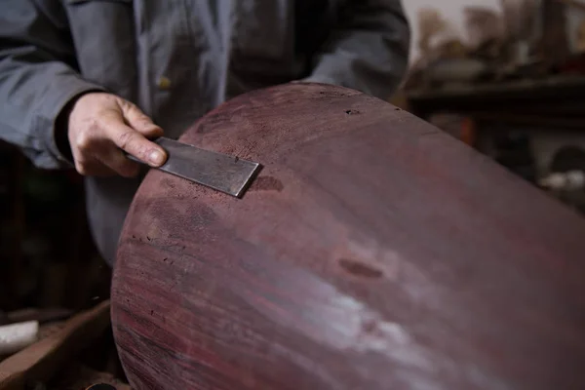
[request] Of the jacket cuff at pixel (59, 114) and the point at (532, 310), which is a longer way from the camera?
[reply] The jacket cuff at pixel (59, 114), it's more distant.
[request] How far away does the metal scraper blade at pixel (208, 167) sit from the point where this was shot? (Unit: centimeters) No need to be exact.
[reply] Close to 80 cm.
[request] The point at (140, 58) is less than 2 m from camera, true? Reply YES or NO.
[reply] YES
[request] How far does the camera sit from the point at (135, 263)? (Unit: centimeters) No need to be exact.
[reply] About 80 cm.
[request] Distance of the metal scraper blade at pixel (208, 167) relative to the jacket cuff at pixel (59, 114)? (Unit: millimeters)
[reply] About 279 mm.
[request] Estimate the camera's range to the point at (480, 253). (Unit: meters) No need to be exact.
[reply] I'd say 0.65 m.
